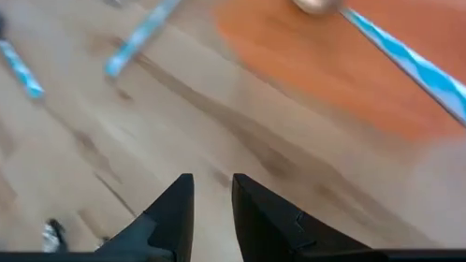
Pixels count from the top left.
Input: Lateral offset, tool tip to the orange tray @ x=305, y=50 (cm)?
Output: Right: 9.0 cm.
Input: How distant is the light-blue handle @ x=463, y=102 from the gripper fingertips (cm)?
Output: 14.8 cm.
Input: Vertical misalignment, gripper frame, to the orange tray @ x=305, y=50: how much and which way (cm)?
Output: Up: 3.3 cm.
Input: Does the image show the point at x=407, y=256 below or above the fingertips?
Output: Below.
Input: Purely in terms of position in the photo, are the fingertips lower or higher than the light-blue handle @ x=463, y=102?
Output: Lower.
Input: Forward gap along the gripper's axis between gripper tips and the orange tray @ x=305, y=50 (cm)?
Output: 17.9 cm.
